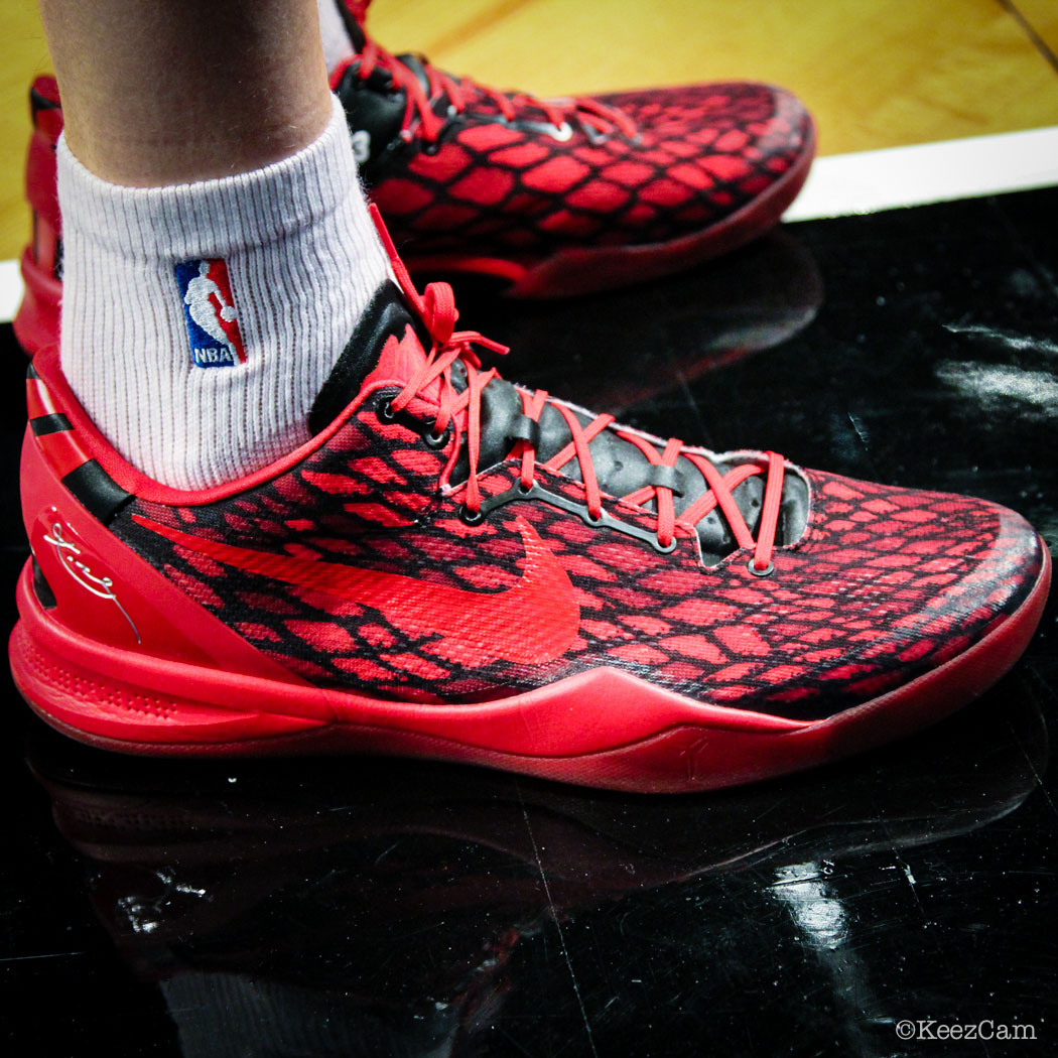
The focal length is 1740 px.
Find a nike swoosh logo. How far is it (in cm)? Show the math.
Pixel: (427, 604)
Endpoints: (132, 517), (579, 622)
Apparent size = sqrt((579 - 132)^2 + (622 - 517)^2) = 459 px
Actual size ≈ 13.5 cm
Depth = focal length * actual size / apparent size = 1740 * 13.5 / 459 = 51.2 cm
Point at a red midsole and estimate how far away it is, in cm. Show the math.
Pixel: (478, 731)
Endpoints: (25, 693), (988, 685)
Apparent size = sqrt((988 - 25)^2 + (693 - 685)^2) = 963 px
Actual size ≈ 28.8 cm
Depth = focal length * actual size / apparent size = 1740 * 28.8 / 963 = 52.0 cm
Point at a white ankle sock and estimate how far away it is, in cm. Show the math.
Pixel: (182, 318)
Endpoints: (103, 432), (351, 147)
Apparent size = sqrt((351 - 103)^2 + (432 - 147)^2) = 378 px
Actual size ≈ 10.3 cm
Depth = focal length * actual size / apparent size = 1740 * 10.3 / 378 = 47.4 cm
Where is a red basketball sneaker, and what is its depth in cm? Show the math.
Pixel: (500, 588)
Endpoints: (33, 558), (1040, 611)
Apparent size = sqrt((1040 - 33)^2 + (611 - 558)^2) = 1008 px
Actual size ≈ 29.7 cm
Depth = focal length * actual size / apparent size = 1740 * 29.7 / 1008 = 51.3 cm
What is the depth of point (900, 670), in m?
0.51
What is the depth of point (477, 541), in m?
0.50
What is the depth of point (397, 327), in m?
0.49
